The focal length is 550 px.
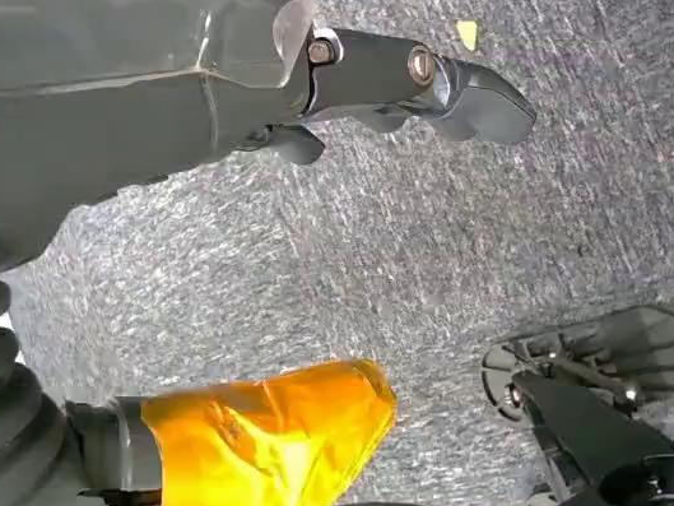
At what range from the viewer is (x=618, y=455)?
27.9cm

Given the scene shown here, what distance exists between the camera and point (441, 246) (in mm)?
694

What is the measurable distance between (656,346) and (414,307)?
11.68 inches

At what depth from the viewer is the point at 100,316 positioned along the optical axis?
1.118 metres

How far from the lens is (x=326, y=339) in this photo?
813 millimetres

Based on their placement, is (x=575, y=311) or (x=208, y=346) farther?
(x=208, y=346)

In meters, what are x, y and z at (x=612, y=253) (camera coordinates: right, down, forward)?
(0.304, 0.000, 0.574)

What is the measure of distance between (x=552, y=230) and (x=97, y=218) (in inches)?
33.19

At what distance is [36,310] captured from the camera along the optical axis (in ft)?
4.086

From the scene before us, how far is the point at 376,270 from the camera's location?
2.468 feet

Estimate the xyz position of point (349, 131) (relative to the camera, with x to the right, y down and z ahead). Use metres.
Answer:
(0.019, -0.167, 0.757)

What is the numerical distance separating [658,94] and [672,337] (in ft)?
0.834

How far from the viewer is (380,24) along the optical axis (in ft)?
2.336

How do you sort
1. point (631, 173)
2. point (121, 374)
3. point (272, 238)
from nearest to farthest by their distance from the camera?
point (631, 173), point (272, 238), point (121, 374)

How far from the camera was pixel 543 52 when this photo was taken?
23.66 inches

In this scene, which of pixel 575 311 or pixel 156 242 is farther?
pixel 156 242

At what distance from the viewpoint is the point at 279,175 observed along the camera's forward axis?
0.830 metres

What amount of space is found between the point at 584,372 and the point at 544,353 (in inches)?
3.38

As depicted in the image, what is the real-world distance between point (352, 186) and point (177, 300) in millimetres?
414

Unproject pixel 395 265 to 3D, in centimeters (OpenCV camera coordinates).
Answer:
(8.1, 1.7, 73.5)

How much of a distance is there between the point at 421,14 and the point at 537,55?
0.161 metres

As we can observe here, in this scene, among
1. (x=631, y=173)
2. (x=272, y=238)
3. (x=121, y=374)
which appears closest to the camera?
(x=631, y=173)

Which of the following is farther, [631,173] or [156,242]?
[156,242]
